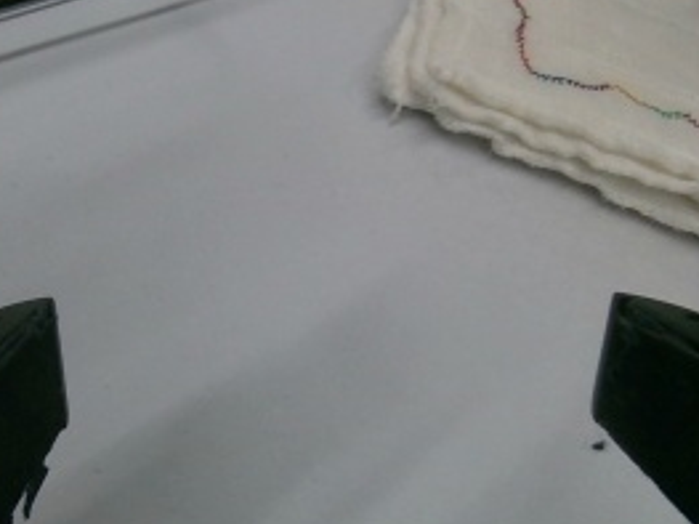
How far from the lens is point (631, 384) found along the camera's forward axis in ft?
0.29

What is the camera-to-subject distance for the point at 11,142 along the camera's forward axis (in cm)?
16.3

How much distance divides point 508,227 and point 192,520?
5.10 inches

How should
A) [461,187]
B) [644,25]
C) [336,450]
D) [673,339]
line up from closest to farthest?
[673,339] → [336,450] → [461,187] → [644,25]

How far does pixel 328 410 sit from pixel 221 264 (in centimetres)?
5.0

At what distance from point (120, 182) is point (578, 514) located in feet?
0.49

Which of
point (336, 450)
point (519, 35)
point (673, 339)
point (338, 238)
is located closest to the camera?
point (673, 339)

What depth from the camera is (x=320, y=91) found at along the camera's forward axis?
208 mm

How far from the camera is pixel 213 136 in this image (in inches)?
7.24

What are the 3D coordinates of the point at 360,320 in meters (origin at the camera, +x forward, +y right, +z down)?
(0.159, 0.002, 0.016)

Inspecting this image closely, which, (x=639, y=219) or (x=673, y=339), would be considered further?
(x=639, y=219)

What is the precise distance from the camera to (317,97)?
8.12 inches

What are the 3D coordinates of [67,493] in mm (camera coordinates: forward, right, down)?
(115, -61, 50)

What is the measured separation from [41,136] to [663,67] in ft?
0.73

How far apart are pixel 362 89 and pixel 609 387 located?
0.497 ft

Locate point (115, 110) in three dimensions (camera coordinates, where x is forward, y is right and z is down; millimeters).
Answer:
(180, -76, -49)

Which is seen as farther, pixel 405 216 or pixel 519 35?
pixel 519 35

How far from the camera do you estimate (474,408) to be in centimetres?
15.3

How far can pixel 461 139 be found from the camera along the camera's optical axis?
21.1 centimetres

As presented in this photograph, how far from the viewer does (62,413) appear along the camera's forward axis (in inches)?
3.37

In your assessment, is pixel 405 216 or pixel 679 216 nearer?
pixel 405 216

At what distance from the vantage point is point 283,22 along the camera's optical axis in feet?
0.74
